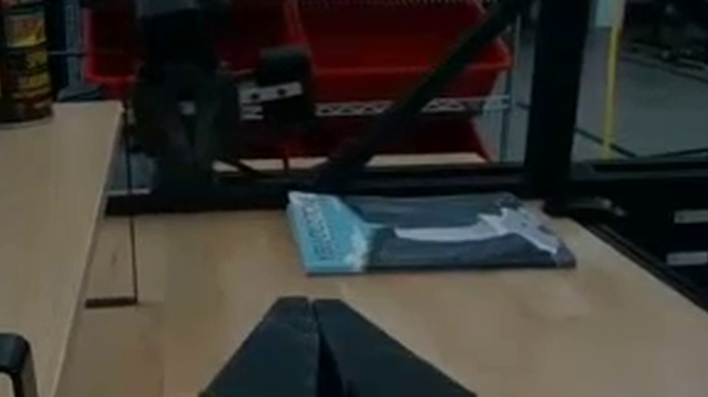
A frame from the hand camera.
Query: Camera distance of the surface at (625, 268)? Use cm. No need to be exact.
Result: About 66 centimetres
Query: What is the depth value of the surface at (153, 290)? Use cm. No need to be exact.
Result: About 58 centimetres
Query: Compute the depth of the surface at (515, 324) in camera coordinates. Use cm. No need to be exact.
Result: About 55 centimetres
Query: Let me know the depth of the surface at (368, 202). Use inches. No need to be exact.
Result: About 30 inches
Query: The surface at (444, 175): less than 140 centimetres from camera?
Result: Yes
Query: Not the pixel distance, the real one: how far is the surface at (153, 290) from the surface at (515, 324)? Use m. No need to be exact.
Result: About 0.26 metres
